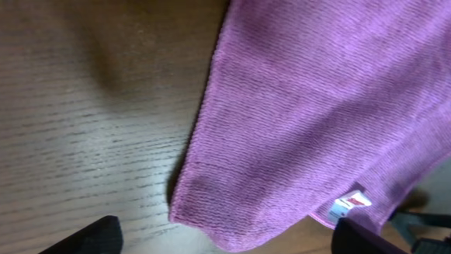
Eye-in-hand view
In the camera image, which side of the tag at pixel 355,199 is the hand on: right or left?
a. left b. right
a
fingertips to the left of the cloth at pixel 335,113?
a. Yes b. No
a
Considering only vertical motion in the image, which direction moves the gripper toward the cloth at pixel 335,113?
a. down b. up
b
